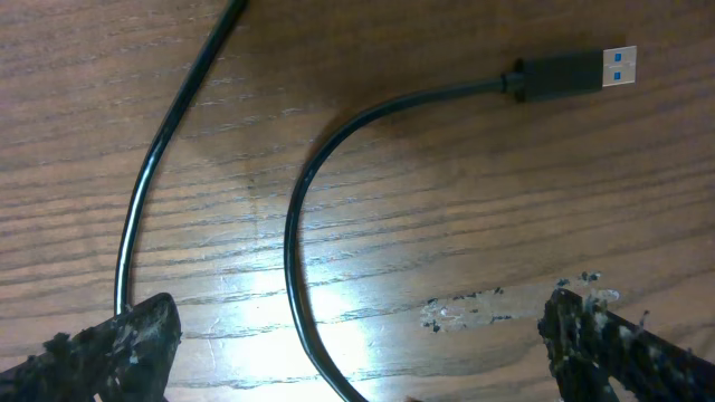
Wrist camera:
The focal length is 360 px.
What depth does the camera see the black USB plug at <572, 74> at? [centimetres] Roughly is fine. I'd estimate 12 cm.
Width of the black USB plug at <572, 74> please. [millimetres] 14 mm or so.
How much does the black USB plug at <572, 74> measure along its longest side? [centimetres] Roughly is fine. Maybe 5 cm.
